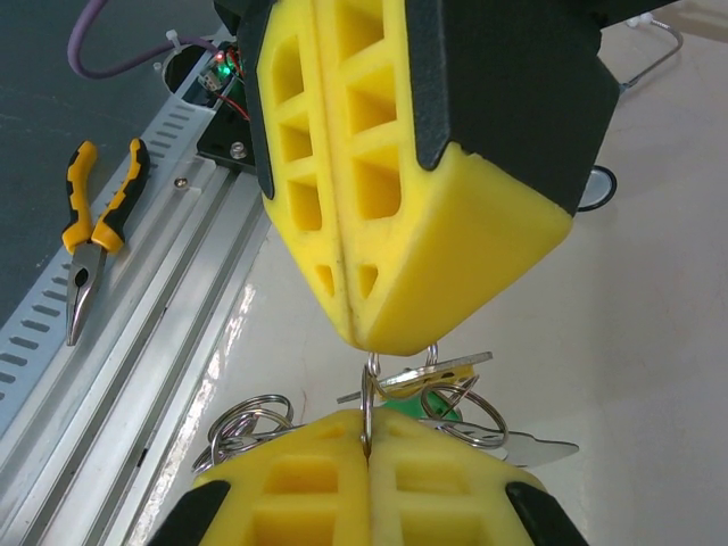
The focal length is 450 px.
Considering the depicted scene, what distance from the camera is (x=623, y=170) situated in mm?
391

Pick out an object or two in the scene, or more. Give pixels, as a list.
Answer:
- keys (430, 373)

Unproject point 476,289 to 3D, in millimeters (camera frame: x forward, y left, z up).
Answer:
(75, -19, -3)

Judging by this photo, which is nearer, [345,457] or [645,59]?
[345,457]

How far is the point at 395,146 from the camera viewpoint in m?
0.06

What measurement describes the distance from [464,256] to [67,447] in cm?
27.6

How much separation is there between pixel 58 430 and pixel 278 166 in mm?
253

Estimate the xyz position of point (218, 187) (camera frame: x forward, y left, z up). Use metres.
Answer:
(0.344, 0.110, 0.066)

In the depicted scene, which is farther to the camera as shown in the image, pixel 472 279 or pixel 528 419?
pixel 528 419

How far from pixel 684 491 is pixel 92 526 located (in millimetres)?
338

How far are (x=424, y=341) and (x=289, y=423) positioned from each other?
197 millimetres

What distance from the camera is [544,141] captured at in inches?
2.70

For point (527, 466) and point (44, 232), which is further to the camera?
point (44, 232)

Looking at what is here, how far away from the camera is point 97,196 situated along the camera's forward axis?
32.8 cm

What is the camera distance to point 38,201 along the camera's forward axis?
0.32m

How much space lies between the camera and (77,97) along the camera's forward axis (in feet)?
1.22

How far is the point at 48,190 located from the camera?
32.8cm

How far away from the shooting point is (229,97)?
367 millimetres
